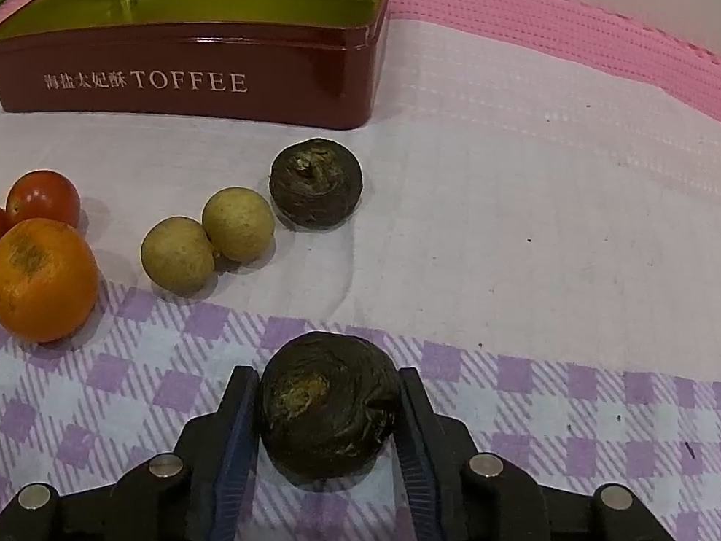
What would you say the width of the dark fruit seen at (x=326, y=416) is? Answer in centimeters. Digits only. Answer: 3.3
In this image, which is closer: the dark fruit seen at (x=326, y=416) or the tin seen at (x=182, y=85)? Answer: dark fruit
